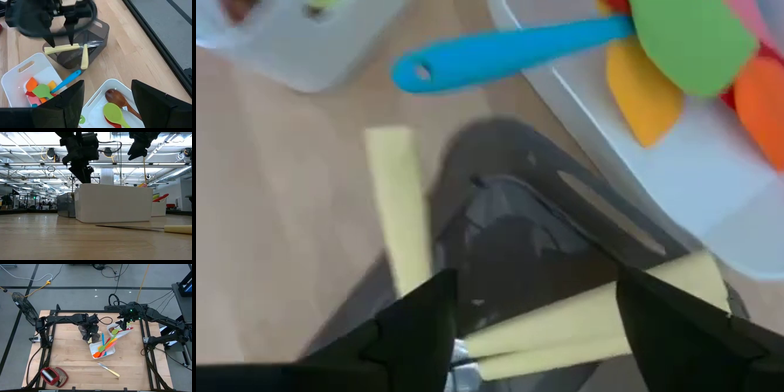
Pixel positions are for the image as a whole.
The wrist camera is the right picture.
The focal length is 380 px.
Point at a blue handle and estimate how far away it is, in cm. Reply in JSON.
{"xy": [497, 53], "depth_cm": 14.3}
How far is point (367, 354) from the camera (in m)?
0.06
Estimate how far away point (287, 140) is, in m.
0.23
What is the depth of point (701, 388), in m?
0.07
